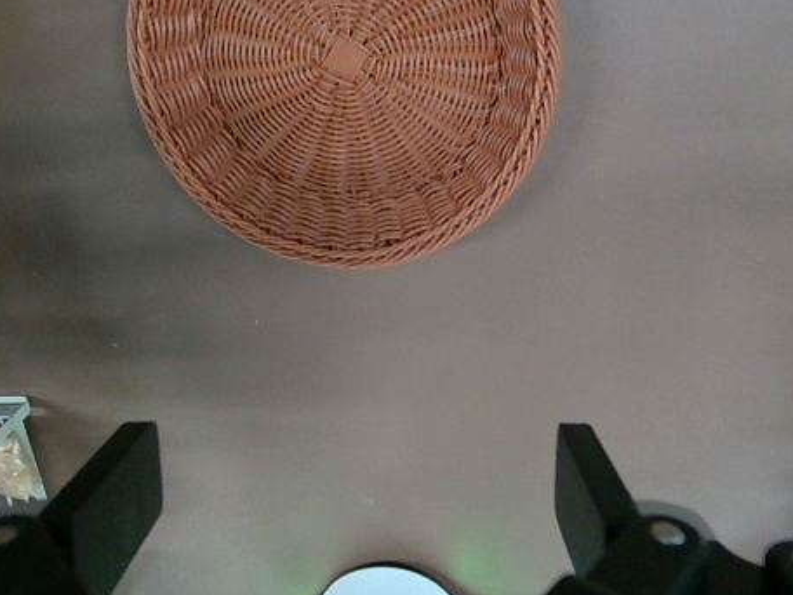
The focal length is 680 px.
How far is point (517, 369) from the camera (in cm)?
58.7
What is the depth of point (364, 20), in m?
0.48
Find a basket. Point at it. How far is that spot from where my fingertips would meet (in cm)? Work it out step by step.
Where the fingertips would meet: at (363, 434), depth ≈ 16.3 cm
Basket: at (345, 18), depth ≈ 48.0 cm
Forward = object depth - fingertip depth = 48.0 - 16.3 = 31.7 cm
Right of the fingertips ≈ -3.6 cm
Down from the fingertips ≈ -19.4 cm
Distance = √(forward² + right² + down²) = √(31.7² + (-3.6)² + (-19.4)²) = 37.3 cm
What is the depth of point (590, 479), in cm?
12.2
